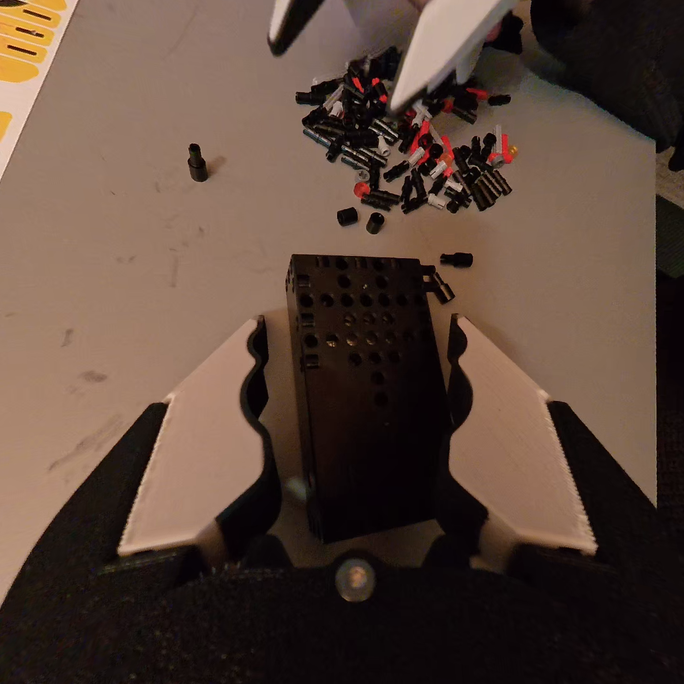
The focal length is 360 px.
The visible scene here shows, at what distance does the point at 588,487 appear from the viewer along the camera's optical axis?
0.217 feet

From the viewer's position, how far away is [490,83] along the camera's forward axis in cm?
24.7

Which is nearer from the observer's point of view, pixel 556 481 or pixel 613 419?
pixel 556 481

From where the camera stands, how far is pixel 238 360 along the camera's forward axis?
0.350 ft

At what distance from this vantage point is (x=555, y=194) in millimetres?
227

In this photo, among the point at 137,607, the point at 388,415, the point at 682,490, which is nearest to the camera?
the point at 137,607

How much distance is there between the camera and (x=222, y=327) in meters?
0.152

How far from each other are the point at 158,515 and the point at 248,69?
0.728ft

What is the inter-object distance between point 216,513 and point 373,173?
0.178m

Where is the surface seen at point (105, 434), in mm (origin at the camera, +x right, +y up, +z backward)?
(-84, -33, -131)

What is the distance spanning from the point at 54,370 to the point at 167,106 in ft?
0.436

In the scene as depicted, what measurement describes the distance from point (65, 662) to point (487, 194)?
0.238 m

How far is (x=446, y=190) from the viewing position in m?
0.204

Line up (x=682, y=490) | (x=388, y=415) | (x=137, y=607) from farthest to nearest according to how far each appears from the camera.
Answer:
(x=682, y=490) → (x=388, y=415) → (x=137, y=607)

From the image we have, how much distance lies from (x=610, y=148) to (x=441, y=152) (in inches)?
6.08

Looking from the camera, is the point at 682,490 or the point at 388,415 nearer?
the point at 388,415

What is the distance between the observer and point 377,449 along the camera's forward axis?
0.126 m

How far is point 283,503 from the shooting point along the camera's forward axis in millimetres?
136

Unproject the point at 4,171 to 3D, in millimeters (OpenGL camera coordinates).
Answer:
(-134, 67, -152)

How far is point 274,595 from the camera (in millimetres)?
49

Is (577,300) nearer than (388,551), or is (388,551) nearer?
(388,551)

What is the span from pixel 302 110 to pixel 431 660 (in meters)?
0.229

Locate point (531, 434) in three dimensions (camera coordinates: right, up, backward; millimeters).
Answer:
(44, -21, -78)
